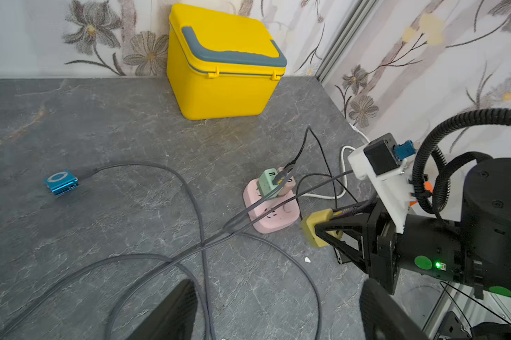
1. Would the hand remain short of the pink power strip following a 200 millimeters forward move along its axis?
yes
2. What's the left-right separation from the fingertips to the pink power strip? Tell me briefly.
From here, 5 millimeters to the right.
